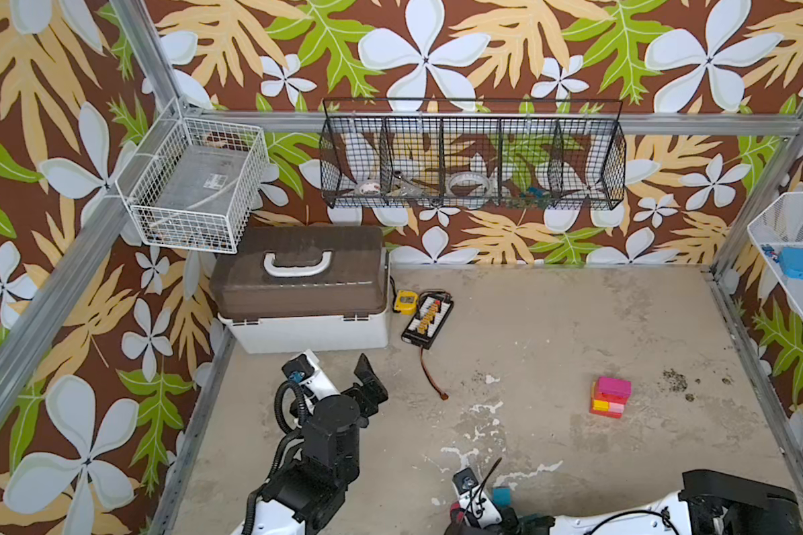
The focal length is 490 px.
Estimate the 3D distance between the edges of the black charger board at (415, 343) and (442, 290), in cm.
14.9
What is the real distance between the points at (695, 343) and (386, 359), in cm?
68.4
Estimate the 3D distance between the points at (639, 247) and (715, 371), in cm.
35.3
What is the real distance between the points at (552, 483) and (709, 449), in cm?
32.3
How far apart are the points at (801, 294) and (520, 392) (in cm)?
57.4
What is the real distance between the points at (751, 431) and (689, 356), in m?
0.191
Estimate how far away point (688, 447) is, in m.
0.941
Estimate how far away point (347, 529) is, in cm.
84.3
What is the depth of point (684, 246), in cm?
122.5
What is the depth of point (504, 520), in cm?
75.6
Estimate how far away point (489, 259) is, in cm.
125.1
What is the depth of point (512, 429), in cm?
95.7
